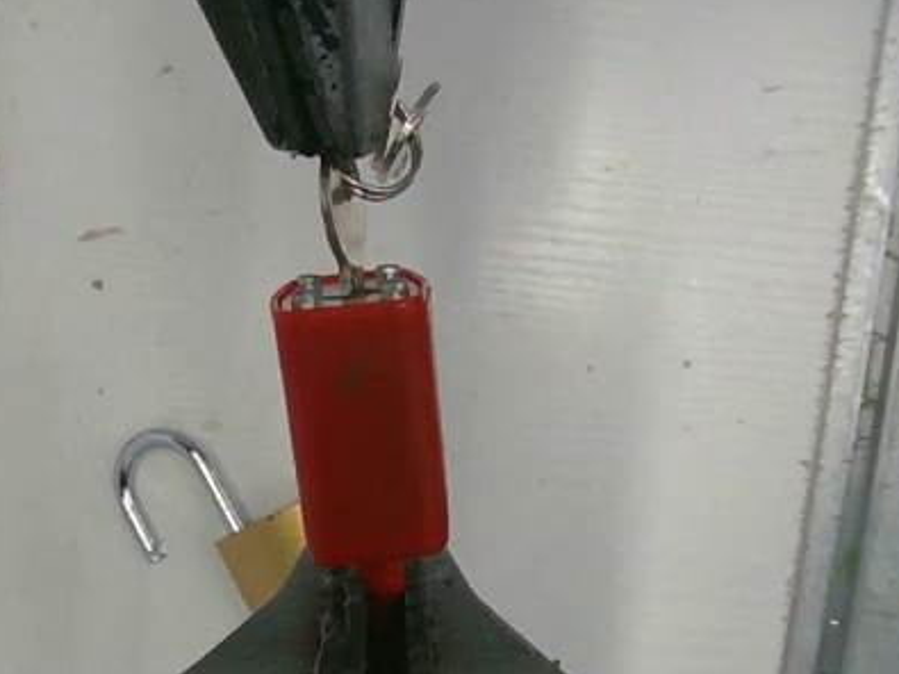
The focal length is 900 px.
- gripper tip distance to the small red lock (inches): 2.2
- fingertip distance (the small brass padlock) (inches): 5.6
